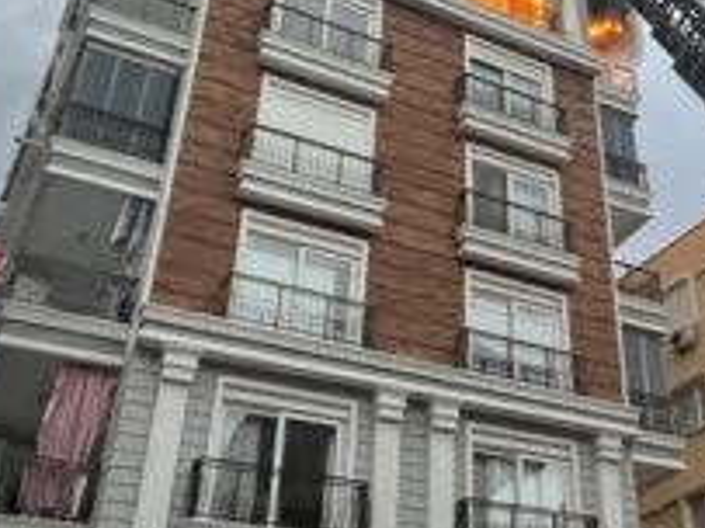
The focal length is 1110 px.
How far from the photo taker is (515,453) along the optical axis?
17.9m

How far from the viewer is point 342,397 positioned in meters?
17.2

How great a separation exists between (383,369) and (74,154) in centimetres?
574

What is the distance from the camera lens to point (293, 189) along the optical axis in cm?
1849

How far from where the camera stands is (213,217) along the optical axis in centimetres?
1798

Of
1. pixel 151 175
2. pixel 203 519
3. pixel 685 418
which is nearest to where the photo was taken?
pixel 203 519

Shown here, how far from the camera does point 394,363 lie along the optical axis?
17496 millimetres

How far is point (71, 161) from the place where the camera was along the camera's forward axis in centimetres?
1802

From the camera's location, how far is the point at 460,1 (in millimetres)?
22310

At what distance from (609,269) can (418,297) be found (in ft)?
13.8

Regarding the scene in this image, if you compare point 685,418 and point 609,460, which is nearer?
point 609,460

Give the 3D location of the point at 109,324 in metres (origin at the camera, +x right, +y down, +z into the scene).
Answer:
(-3.27, 0.79, 16.86)

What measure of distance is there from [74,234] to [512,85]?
862 cm

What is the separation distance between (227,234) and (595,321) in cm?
667

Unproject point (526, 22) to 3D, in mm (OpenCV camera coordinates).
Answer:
(3704, -5152, 23042)

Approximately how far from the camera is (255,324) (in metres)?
17.2

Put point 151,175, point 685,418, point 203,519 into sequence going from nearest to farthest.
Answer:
point 203,519, point 151,175, point 685,418

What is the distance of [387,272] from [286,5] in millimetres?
5670

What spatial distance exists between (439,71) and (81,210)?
22.8 feet

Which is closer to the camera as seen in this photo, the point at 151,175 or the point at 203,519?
the point at 203,519

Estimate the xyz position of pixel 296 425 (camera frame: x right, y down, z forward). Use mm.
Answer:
(-681, 2293, 16913)

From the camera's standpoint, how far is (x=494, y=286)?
63.4ft

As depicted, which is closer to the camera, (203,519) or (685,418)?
(203,519)
